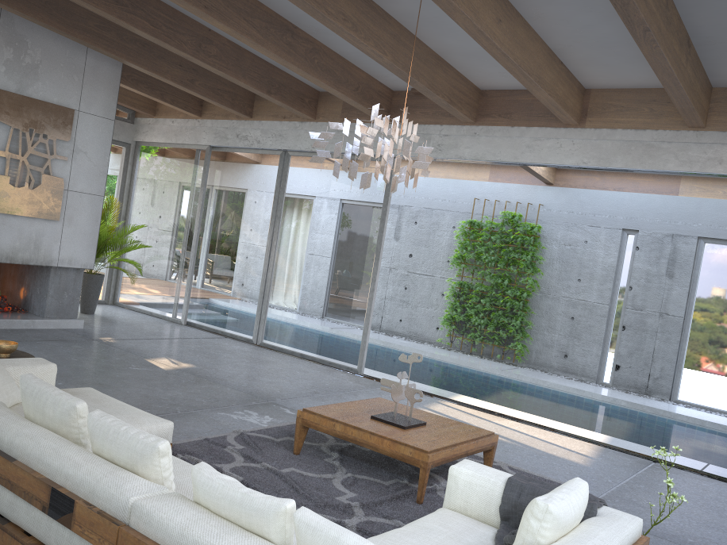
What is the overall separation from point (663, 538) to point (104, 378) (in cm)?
480

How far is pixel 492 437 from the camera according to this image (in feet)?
17.1

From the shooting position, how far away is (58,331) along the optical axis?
843cm

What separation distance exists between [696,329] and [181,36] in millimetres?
8201

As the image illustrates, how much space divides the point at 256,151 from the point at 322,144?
580 cm

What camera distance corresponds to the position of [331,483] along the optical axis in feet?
15.1

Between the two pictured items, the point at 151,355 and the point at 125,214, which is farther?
the point at 125,214

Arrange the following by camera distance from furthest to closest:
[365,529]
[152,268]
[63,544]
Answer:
[152,268], [365,529], [63,544]

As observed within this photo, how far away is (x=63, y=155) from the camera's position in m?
8.38

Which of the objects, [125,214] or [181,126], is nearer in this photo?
[181,126]

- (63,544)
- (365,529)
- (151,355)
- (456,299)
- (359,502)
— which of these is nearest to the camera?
(63,544)

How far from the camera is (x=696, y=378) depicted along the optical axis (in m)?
10.4

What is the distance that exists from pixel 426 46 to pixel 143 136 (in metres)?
6.15

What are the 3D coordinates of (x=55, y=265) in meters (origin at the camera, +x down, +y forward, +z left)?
(-0.09, 8.51, 3.75)

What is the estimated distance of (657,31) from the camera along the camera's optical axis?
490cm

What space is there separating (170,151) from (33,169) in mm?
3159

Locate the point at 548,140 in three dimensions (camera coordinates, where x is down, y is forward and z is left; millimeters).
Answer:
(-1380, 7417, -1939)

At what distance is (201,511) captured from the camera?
253 cm

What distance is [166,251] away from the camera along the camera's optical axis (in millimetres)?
10959

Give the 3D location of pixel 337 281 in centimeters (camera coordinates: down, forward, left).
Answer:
(11, 909, 33)

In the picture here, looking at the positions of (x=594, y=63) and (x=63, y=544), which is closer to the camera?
(x=63, y=544)

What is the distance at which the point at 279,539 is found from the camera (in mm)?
2415

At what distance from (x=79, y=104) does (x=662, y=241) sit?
843 centimetres
